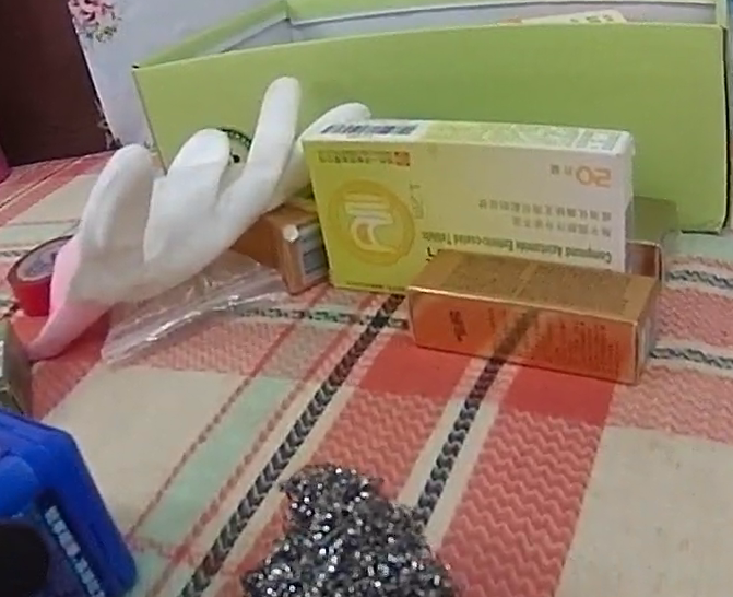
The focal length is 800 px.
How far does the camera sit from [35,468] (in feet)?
0.584

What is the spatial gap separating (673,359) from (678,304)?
0.107 feet

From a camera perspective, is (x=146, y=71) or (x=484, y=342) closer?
(x=484, y=342)

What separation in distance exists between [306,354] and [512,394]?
7.9 cm

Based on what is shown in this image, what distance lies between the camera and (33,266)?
15.10 inches

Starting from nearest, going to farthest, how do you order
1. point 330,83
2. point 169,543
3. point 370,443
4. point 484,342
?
point 169,543
point 370,443
point 484,342
point 330,83

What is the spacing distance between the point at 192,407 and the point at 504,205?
0.417 ft

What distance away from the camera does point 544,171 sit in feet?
0.850

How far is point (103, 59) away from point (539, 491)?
500 millimetres

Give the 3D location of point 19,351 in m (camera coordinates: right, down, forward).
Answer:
(-0.147, 0.019, 0.323)

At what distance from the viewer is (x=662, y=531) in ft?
0.628

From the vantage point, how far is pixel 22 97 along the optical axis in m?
0.636

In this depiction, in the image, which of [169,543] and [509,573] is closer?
[509,573]

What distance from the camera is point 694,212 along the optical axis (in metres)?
0.310

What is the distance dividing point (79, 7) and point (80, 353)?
34.9 centimetres

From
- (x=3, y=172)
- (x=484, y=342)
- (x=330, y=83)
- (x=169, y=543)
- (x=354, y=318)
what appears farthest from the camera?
(x=3, y=172)

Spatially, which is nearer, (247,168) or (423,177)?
(423,177)

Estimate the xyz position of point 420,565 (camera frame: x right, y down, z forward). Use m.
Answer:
(0.009, 0.046, 0.136)

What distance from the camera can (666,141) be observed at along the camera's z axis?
0.298 meters

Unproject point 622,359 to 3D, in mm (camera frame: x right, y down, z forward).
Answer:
(79, 17, 242)

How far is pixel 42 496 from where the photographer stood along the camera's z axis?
0.584ft

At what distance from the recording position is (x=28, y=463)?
0.583 ft

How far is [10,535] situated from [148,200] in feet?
0.524
